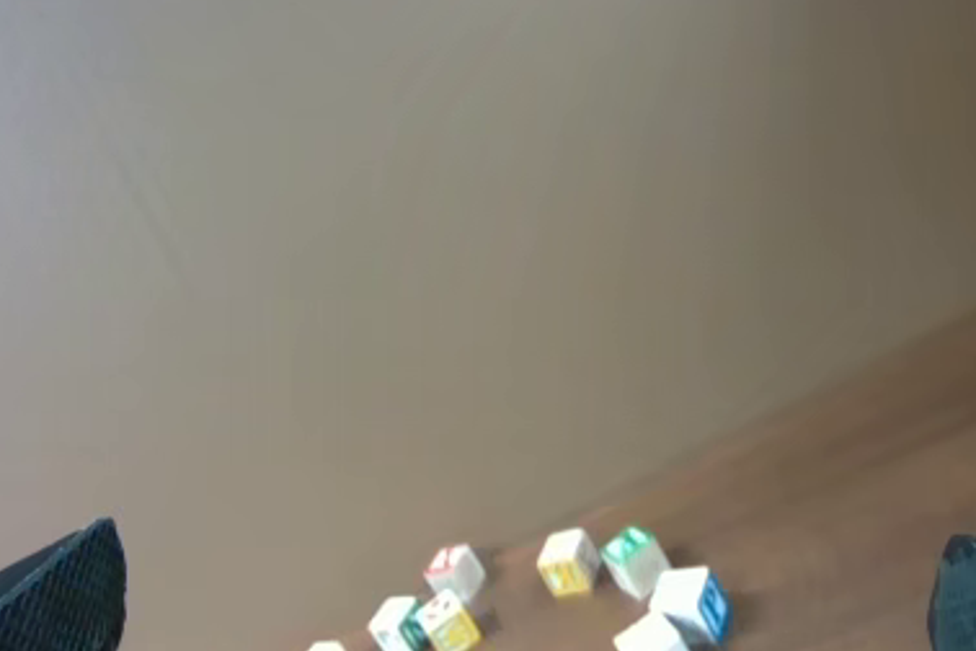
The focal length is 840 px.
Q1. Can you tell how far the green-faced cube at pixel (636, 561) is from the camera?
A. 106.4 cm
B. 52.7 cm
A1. B

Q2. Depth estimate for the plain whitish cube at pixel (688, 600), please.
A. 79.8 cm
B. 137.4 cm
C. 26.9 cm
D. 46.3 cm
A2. D

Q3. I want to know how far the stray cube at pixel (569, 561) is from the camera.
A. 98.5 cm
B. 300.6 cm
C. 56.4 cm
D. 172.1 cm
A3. C

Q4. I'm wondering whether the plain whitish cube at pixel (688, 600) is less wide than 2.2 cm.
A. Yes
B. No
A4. B

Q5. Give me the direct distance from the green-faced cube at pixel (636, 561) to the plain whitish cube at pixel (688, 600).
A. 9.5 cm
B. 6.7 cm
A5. B

